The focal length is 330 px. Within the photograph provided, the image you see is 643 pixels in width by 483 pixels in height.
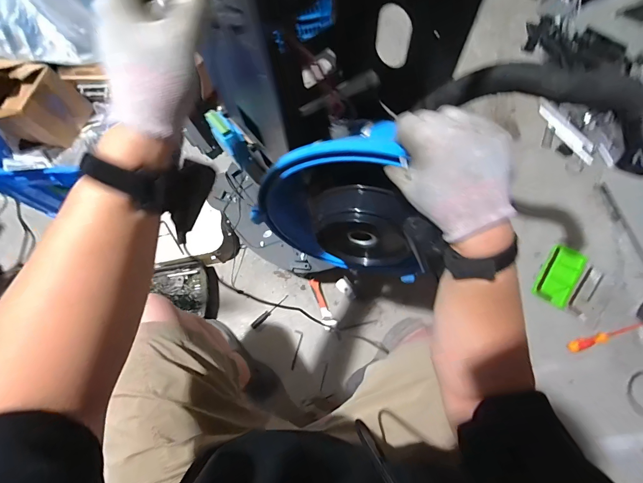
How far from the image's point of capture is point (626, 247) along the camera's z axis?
1.021 metres

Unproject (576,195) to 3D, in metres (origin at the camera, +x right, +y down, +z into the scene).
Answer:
(0.847, -0.152, 1.094)

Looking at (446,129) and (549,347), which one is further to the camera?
(549,347)

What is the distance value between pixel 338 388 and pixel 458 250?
30.59 inches

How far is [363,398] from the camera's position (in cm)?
54.7

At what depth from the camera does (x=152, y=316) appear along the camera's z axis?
0.498 metres

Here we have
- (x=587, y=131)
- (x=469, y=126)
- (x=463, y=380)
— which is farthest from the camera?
(x=587, y=131)

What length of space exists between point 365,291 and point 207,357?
58.3cm

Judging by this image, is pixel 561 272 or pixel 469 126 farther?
pixel 561 272

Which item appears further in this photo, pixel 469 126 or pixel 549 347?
pixel 549 347

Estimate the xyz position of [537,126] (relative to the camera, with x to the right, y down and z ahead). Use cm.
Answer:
(76.4, -40.5, 116.4)

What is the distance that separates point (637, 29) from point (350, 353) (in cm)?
142.2

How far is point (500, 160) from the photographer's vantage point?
0.293 m

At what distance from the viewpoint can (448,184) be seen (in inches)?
11.36

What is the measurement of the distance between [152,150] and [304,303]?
2.625 ft

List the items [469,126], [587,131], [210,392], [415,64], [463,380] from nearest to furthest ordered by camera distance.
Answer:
[469,126] → [463,380] → [210,392] → [415,64] → [587,131]

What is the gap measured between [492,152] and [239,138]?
1.376 feet

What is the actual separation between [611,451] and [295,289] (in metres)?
0.959

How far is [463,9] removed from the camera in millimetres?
505

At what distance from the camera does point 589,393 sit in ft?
2.983

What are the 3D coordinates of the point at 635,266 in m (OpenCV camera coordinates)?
(0.961, 0.077, 1.008)

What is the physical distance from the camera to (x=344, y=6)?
1.999 feet

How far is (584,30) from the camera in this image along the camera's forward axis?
116.3 cm
